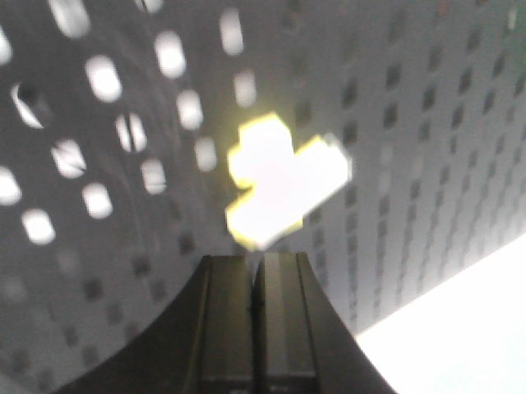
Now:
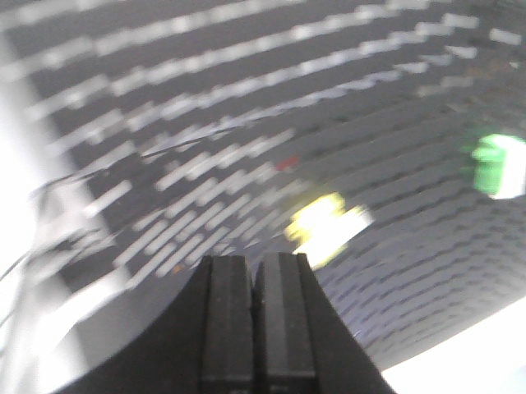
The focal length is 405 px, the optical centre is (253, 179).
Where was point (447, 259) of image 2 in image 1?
[447, 185]
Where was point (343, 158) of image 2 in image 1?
[268, 35]
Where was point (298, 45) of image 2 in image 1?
out of view
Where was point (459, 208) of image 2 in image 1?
[471, 107]
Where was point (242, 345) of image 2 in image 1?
on the gripper
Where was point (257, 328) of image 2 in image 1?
on the gripper
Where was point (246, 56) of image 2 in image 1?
out of view
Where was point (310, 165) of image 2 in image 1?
[198, 58]
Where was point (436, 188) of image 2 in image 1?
[439, 78]
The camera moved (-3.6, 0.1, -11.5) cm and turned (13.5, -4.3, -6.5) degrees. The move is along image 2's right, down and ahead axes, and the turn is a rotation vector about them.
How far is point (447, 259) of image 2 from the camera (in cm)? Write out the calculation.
In image 1: (447, 185)
Lens distortion: small
Corrected for the turn = (447, 185) rotated by (-13.5, 4.3, 6.5) degrees = (487, 311)
Shift in y = 311 - 259 = 52 px
Pixels from centre = 311 - 179 = 132 px
Depth = (focal length * move down - pixels from centre * move ahead) / shift = (405 * 0.1 - 132 * (-11.5)) / 52 = (40.5 - (-1518)) / 52 = 1558.5 / 52 = 30.0 cm
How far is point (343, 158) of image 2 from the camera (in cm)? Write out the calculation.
In image 1: (268, 35)
Lens distortion: small
Corrected for the turn = (268, 35) rotated by (-13.5, 4.3, 6.5) degrees = (307, 139)
Shift in x = 307 - 343 = -36 px
Pixels from centre = 307 - 253 = 54 px
Depth = (focal length * move right - pixels from centre * move ahead) / shift = (405 * (-3.6) - 54 * (-11.5)) / (-36) = (-1458 - (-621)) / (-36) = -837 / (-36) = 23.2 cm
